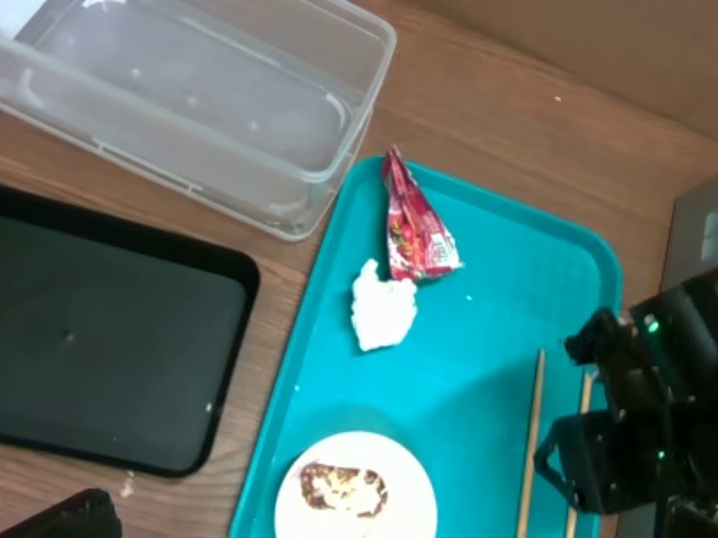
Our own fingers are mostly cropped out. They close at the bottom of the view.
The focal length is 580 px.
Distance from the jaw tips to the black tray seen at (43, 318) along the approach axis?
33.0 cm.

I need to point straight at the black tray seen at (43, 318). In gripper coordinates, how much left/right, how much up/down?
Left: 27.7 cm, down: 12.4 cm.

